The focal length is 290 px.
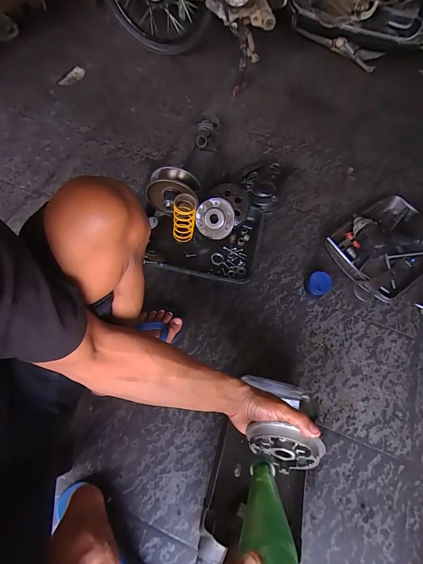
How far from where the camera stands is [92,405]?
0.645 metres

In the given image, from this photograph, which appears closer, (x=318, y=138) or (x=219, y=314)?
(x=219, y=314)

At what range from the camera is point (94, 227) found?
33.4 cm

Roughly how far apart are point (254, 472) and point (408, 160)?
1.183 meters

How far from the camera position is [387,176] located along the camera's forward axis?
3.164 feet

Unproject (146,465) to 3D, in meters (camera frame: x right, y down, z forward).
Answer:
(-0.135, 0.380, 0.600)

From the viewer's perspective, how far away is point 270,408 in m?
0.432

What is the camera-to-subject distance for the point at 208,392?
433 mm

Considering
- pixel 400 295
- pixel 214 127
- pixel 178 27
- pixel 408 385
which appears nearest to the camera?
pixel 408 385

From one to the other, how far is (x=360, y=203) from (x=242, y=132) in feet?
1.582

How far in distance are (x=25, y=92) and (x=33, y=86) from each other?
0.045 meters

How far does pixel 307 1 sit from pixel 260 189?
0.945m

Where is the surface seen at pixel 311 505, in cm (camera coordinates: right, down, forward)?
(20.2, 45.1, 58.4)

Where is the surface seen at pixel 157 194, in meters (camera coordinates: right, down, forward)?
(-0.151, -0.246, 0.814)

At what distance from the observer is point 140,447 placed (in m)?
0.614

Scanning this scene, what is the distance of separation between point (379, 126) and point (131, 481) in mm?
1357

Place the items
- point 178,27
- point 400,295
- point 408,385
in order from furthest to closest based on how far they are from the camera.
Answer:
1. point 178,27
2. point 400,295
3. point 408,385

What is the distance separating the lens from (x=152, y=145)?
1.026 metres

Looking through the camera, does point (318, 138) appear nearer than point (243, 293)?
No

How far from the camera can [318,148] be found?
1.046 m

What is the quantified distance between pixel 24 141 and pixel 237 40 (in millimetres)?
932

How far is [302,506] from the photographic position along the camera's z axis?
57.6 cm

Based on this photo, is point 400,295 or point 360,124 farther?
point 360,124
